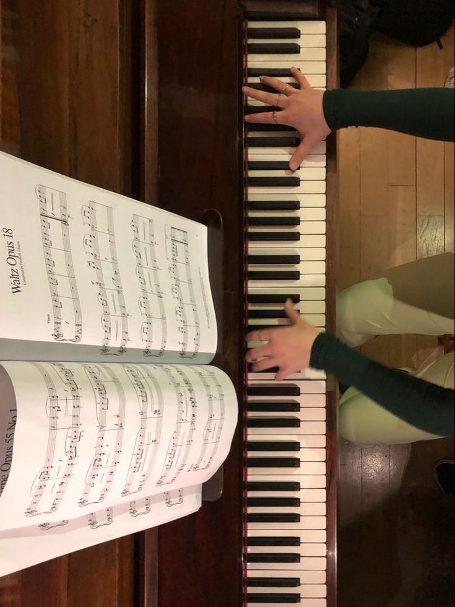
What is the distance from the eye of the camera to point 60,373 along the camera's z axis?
2.27 ft

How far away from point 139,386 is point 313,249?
1.75 feet

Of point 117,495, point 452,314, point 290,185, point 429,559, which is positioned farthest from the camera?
point 429,559

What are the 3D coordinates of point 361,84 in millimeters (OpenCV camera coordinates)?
(476, -775, 1726)

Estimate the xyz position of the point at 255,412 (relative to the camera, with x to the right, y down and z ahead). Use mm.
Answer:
(65, 248, 1113)

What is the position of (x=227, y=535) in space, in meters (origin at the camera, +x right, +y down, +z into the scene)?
(0.00, 0.50, 1.05)

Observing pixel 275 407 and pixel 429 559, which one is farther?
pixel 429 559

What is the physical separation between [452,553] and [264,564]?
2.71 feet

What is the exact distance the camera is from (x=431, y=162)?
170 cm

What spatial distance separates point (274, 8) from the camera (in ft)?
3.45

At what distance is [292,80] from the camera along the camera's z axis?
3.59 feet

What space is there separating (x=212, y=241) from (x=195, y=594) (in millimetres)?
746

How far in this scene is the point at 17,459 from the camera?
0.62 m

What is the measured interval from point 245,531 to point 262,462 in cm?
16

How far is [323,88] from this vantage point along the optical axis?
3.59ft

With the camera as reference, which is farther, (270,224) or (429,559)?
(429,559)

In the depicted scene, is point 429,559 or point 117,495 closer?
point 117,495

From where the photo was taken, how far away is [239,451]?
1.07m

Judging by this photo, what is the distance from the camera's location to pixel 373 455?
1649 millimetres

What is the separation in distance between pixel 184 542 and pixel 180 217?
26.8 inches

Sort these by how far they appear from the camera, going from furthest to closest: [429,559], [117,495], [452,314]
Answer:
[429,559] > [452,314] > [117,495]

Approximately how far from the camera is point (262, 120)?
107 centimetres

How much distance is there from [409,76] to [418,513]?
59.2 inches
